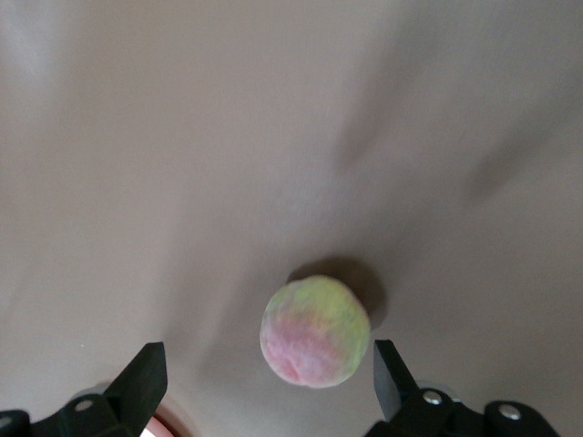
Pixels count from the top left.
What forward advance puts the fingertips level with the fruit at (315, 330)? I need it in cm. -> Still 5.1 cm.
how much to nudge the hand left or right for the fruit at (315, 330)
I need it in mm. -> It comes to 25 mm right.
